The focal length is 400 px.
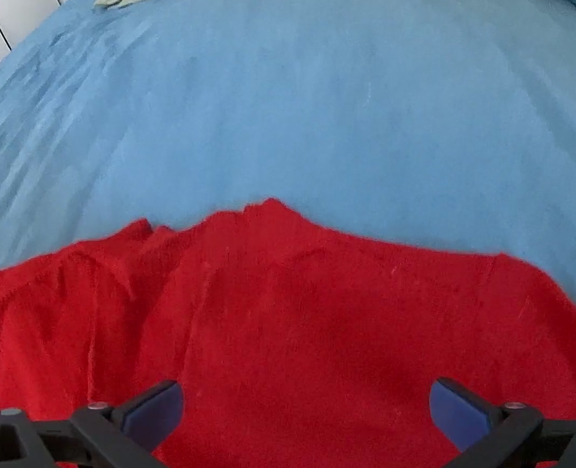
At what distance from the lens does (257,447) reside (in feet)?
0.488

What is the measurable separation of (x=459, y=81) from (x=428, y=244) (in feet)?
0.632

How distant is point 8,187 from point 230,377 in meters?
0.344

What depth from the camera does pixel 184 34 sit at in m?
0.490

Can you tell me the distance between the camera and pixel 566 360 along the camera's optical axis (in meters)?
0.144

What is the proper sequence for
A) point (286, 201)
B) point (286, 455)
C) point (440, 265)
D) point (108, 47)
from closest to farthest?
point (286, 455) → point (440, 265) → point (286, 201) → point (108, 47)

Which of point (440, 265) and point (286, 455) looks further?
point (440, 265)

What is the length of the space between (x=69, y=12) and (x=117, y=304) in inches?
38.20

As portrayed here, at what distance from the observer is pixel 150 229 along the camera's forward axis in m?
0.256

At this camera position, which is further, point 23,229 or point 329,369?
point 23,229

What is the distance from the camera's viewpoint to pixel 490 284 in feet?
0.579

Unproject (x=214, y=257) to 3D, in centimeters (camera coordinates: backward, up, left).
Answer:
(-21.9, -1.2, 4.1)

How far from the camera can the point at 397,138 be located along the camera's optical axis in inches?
10.71

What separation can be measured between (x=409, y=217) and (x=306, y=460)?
0.476ft

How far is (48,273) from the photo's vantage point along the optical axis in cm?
23.6

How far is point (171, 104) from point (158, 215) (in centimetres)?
15.0

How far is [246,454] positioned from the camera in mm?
148

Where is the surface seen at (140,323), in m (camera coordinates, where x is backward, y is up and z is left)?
(-0.206, -0.047, 0.082)

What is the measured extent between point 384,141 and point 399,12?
0.278 metres

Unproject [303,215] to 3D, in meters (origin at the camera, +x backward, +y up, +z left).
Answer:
(-0.236, 0.011, -0.009)

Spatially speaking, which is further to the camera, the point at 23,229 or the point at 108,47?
the point at 108,47

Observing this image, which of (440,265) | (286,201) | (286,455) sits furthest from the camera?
(286,201)

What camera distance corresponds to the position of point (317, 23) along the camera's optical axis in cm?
43.3
